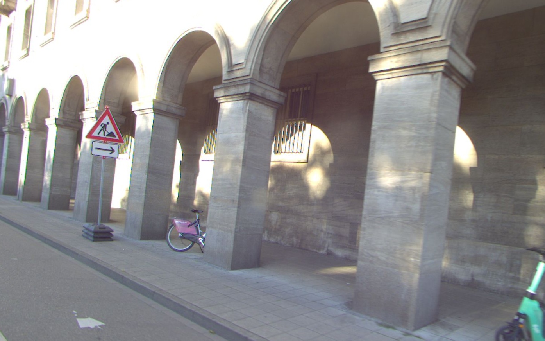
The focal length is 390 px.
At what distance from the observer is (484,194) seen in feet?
23.6

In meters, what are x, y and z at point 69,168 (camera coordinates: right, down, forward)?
(-7.69, -0.04, 15.49)

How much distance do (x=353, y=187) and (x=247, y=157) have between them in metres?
3.33

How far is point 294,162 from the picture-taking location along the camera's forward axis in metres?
10.9

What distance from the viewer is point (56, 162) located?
15224mm

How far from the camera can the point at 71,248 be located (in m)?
8.11

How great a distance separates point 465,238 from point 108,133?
821cm

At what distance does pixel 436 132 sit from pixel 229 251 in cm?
421

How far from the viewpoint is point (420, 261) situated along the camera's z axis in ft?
14.7

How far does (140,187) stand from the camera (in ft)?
32.6

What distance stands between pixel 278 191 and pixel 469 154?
17.8ft

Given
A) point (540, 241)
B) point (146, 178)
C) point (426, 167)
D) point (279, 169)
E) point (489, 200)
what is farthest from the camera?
point (279, 169)

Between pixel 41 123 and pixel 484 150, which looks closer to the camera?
pixel 484 150

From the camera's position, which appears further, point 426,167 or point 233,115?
point 233,115

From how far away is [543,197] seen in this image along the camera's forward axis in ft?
21.2

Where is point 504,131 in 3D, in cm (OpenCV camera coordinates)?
(445, -73, 710)

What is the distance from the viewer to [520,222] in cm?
667

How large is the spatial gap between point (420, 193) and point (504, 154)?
359 centimetres

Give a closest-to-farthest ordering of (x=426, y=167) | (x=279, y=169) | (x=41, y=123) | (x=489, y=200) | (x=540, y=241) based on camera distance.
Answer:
(x=426, y=167), (x=540, y=241), (x=489, y=200), (x=279, y=169), (x=41, y=123)

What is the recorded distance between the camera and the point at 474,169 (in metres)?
7.40

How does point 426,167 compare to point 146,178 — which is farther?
point 146,178

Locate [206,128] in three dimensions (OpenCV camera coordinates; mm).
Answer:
(-2346, -1445, 14297)

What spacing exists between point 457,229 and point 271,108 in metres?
4.41
